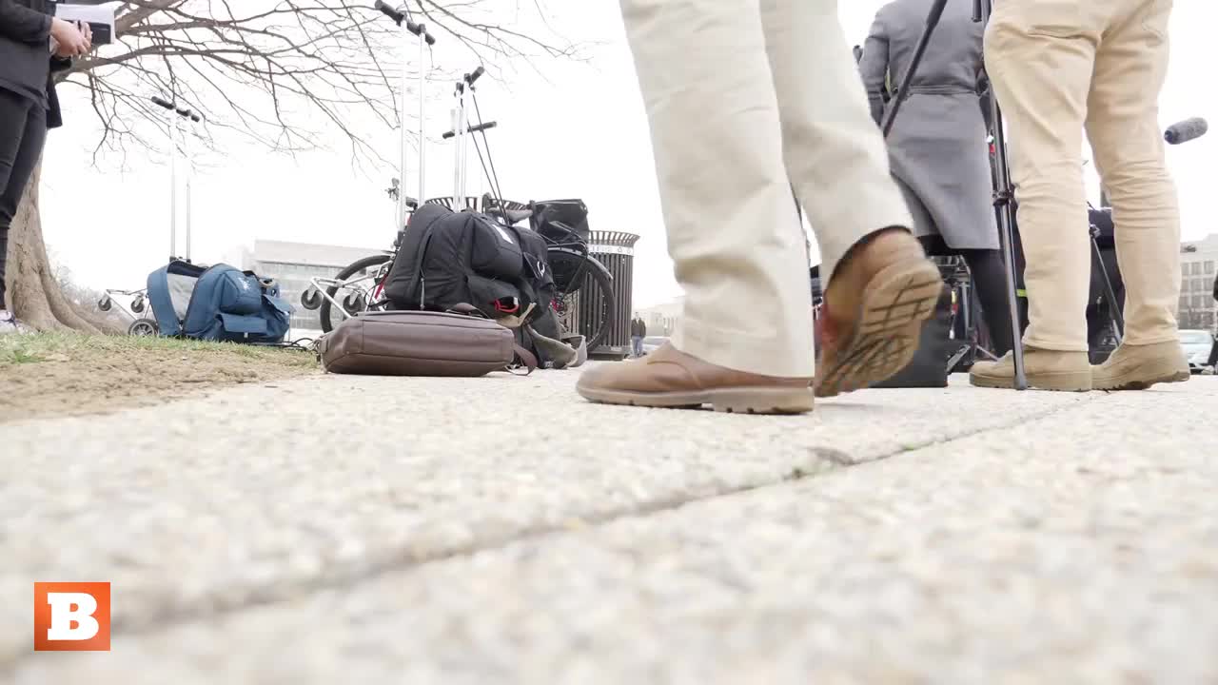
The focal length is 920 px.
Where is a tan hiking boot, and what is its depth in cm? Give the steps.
Position in the image: (695, 385)
Edges: (579, 376), (812, 395)
Size in the image = √((812 - 579)² + (395 - 376)²) = 234 px
Physical size ≈ 25.1 cm
Depth = focal length × physical size / size in the image = 920 × 25.1 / 234 = 98.7 cm
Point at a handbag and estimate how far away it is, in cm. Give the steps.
Position in the image: (422, 343)
Edges: (320, 343), (534, 356)
Size in the image = √((534 - 320)² + (356 - 343)²) = 214 px
Physical size ≈ 40.4 cm
Depth = focal length × physical size / size in the image = 920 × 40.4 / 214 = 173.7 cm
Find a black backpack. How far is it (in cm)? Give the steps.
Position in the image: (480, 277)
Edges: (404, 233), (575, 350)
Size in the image = √((575 - 404)² + (350 - 233)²) = 207 px
Physical size ≈ 51.5 cm
Depth = focal length × physical size / size in the image = 920 × 51.5 / 207 = 228.9 cm
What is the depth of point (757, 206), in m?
0.973
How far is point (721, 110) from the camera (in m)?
0.973
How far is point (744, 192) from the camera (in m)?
0.977
